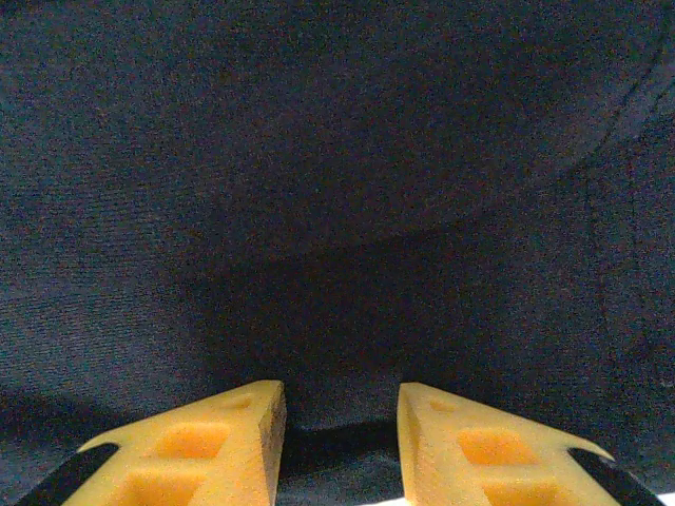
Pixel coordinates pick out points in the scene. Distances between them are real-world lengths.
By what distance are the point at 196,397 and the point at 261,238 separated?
0.042m

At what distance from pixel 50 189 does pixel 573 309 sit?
0.363ft

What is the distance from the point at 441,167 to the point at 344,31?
0.099 ft

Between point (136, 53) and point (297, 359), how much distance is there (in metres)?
0.068

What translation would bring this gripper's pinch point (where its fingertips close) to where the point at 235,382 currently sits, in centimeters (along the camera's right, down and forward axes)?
(-2.4, -0.4, 0.0)

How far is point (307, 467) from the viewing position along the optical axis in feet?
0.325

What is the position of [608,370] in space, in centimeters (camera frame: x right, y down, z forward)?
(6.0, 2.6, 9.1)

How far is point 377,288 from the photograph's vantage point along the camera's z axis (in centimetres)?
8.7

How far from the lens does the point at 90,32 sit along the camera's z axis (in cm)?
7.1

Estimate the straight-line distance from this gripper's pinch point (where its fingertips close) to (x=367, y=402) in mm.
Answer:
7

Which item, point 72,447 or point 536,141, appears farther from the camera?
point 72,447

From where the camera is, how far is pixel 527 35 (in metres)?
0.071

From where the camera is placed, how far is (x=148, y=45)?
0.072m

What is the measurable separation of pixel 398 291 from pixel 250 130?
0.143 ft

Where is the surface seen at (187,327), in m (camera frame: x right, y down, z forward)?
(-0.032, 0.016, 0.090)

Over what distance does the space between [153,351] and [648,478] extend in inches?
4.74

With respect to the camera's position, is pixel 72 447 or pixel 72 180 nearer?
pixel 72 180

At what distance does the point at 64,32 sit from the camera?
7.1cm

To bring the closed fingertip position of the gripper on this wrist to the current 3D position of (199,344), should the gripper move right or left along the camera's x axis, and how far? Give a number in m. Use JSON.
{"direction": "left", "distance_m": 0.031}

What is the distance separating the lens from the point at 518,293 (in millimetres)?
87

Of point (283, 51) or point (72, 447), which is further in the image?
point (72, 447)

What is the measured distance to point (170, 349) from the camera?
3.62 inches

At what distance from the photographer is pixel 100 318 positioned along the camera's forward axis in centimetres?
9.0

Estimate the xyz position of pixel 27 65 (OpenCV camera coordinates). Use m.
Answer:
(-0.054, -0.033, 0.073)
